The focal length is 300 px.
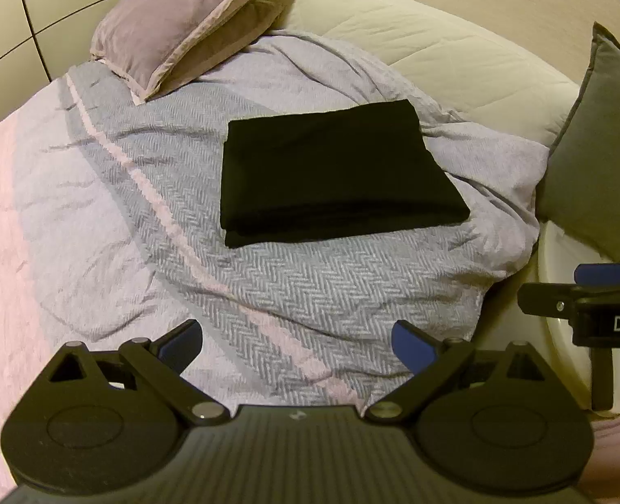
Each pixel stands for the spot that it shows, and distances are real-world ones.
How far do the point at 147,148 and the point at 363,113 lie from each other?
1.364 ft

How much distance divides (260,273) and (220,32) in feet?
2.28

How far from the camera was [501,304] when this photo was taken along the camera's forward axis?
528 millimetres

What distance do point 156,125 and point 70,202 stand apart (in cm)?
23.9

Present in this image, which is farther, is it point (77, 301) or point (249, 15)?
point (249, 15)

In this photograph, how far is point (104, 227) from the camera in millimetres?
408

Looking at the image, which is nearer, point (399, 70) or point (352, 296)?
point (352, 296)

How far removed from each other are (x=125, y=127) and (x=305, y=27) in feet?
1.73

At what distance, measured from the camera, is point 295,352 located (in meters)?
0.33

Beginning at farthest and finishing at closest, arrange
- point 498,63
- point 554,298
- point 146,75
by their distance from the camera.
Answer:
point 146,75
point 498,63
point 554,298

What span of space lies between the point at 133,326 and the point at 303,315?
218mm

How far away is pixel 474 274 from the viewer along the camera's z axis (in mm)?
396

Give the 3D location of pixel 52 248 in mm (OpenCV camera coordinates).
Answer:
(-448, -7, 388)

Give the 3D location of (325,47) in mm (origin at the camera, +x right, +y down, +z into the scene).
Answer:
(41, -484, 601)

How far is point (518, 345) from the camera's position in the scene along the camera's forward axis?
8.1cm

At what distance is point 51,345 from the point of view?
300 millimetres

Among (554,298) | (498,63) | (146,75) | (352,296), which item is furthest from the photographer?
(146,75)

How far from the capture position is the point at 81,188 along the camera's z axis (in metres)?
0.46

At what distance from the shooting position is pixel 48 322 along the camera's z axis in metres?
0.32

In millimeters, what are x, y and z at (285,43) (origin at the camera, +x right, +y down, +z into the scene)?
(-58, -541, 651)

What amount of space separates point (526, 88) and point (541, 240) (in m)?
0.31

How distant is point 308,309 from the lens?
1.105 ft

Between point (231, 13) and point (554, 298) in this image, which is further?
point (231, 13)
